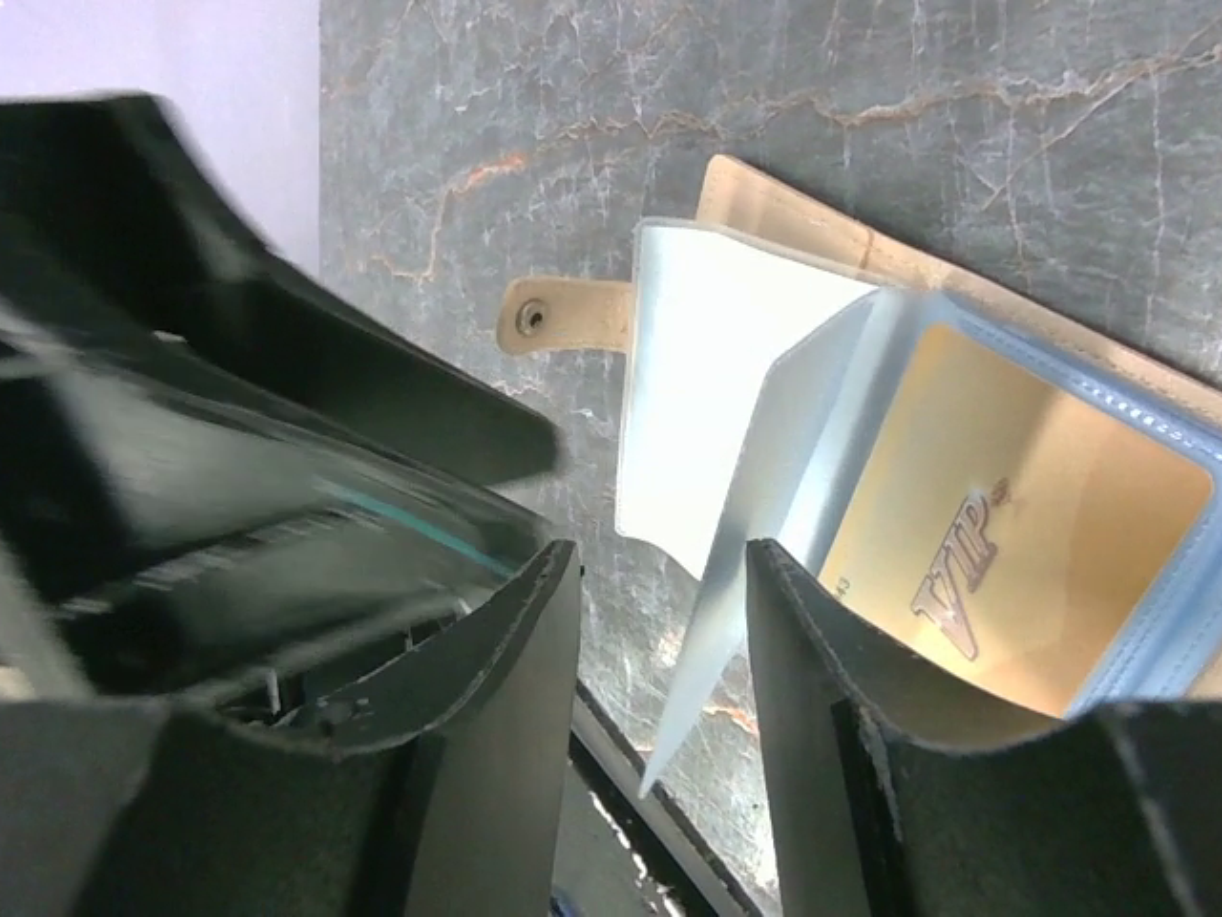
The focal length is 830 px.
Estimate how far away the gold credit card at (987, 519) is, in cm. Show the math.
Physical span ~ 5.7 cm
Opposite edges: (871, 456), (1137, 602)
Apparent span = sqrt((1137 - 871)**2 + (602 - 456)**2) = 303 px
Distance from the camera = focal length * physical span / apparent span = 830 * 5.7 / 303 = 15.6 cm
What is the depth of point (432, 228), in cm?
37.2
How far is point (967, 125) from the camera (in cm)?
15.0
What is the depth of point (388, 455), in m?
0.146
